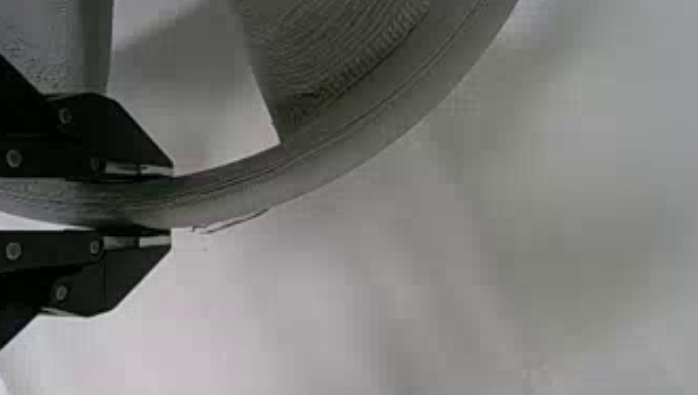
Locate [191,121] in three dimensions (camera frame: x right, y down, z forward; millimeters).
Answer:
(-82, -40, 239)

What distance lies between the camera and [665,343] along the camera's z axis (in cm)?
22.1

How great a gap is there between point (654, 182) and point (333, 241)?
16.6 cm

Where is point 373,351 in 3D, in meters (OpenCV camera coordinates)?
(0.012, 0.078, 0.229)

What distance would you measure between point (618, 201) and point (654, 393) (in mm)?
97

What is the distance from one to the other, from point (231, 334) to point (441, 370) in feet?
0.354

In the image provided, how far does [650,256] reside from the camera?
22.5 cm

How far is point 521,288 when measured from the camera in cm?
22.7

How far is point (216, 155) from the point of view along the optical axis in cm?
23.6

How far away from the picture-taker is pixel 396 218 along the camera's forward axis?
23.4cm

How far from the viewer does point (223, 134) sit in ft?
0.777

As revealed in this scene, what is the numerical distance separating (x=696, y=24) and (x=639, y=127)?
62 millimetres

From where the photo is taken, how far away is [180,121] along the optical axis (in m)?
0.239

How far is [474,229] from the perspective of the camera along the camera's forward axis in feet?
0.758

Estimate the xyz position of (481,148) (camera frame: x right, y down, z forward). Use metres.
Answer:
(0.068, -0.025, 0.234)

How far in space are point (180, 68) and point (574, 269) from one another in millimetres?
227

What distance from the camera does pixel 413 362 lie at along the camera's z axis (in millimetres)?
228

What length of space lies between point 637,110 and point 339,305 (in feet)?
0.598
